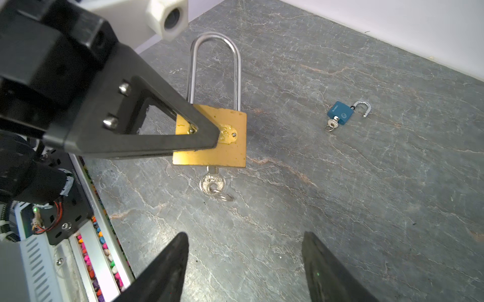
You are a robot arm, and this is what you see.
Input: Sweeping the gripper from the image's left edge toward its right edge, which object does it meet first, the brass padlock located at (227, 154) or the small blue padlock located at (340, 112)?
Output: the brass padlock
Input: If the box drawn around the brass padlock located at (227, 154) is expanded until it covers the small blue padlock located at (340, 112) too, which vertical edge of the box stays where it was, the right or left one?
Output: left
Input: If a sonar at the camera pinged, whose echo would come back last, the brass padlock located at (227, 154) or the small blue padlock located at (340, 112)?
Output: the small blue padlock
